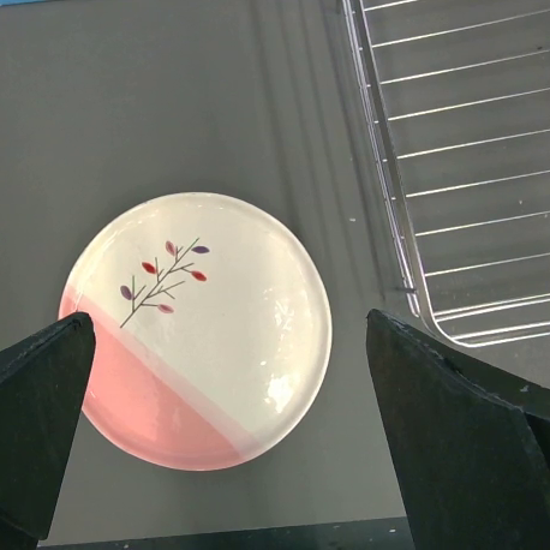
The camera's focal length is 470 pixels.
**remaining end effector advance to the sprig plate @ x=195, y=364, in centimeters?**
9.1 cm more.

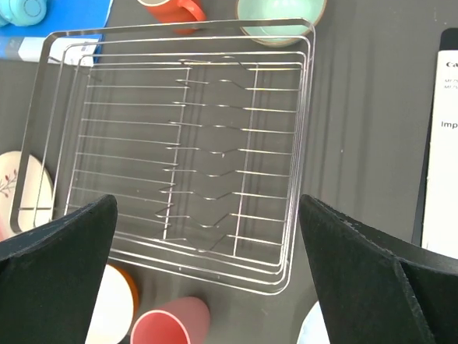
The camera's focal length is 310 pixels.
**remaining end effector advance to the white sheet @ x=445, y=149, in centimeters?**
16.8 cm more.

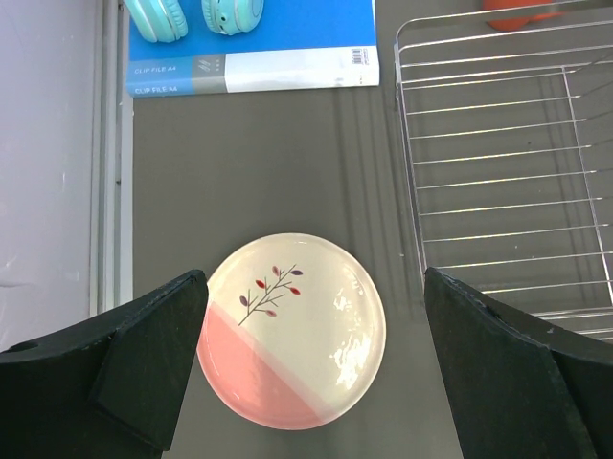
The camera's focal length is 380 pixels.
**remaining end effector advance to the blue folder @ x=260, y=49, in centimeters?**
39.0 cm more.

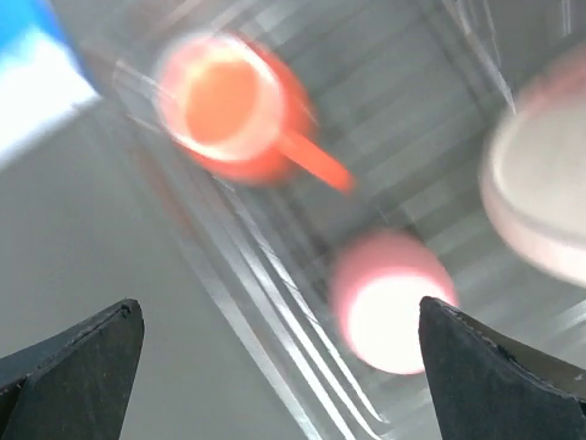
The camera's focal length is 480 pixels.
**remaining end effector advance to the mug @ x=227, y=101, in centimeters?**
13.4 cm more.

